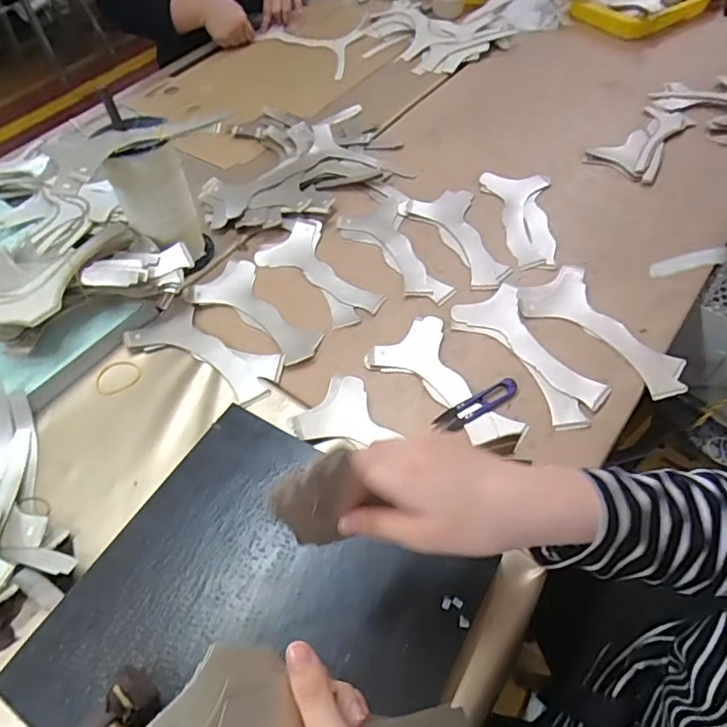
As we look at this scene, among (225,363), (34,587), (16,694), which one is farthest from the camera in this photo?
(225,363)

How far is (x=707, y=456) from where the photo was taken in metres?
0.687

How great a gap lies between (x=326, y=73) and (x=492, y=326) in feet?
2.268

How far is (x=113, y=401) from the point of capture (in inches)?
23.30

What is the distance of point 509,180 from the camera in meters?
0.762

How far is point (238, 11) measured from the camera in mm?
1053

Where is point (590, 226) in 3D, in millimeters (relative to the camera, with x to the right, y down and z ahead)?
(294, -177, 692)

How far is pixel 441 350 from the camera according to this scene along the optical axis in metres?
0.600

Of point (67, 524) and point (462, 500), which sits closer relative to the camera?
point (462, 500)

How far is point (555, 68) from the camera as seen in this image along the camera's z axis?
98.5 centimetres

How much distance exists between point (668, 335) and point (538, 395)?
0.538 ft

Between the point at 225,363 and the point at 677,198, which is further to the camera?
the point at 677,198

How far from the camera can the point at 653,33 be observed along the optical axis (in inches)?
38.55

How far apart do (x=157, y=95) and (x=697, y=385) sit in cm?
102.4

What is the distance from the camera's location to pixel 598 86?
90.0 cm

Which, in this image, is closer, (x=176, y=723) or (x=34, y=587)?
(x=176, y=723)

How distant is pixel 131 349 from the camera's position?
2.040ft

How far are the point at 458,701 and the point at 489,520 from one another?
176 millimetres

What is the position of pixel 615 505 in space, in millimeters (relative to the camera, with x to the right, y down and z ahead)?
(149, 84, 317)

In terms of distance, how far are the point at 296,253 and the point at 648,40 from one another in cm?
80.0

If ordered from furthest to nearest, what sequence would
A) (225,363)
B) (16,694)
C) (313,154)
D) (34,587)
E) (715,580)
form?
1. (313,154)
2. (225,363)
3. (34,587)
4. (16,694)
5. (715,580)

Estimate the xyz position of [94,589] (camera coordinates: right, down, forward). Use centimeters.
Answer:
(-22.7, 19.1, 45.3)

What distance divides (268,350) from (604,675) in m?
0.443
